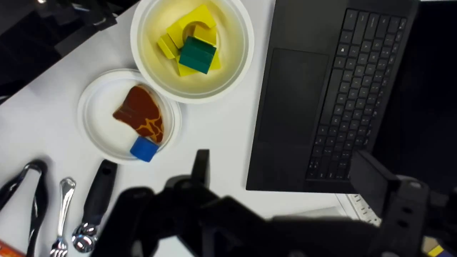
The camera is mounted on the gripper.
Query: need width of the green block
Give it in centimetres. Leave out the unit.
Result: 4.2
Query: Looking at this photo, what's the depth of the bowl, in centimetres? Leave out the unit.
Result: 37.8
